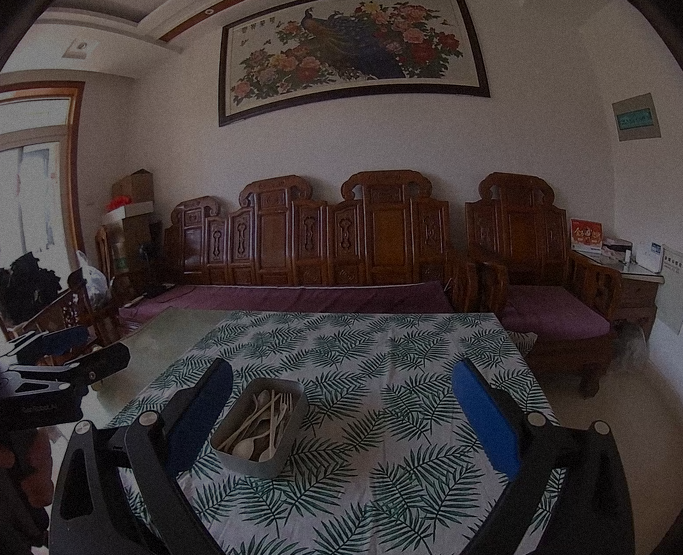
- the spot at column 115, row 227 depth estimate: 60.7 inches
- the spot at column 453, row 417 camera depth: 17.1 inches
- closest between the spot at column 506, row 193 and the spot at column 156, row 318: The spot at column 156, row 318
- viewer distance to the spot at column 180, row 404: 2.9 inches
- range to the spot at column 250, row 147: 63.4 inches
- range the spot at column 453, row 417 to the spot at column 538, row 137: 67.0 inches
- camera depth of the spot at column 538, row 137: 46.2 inches
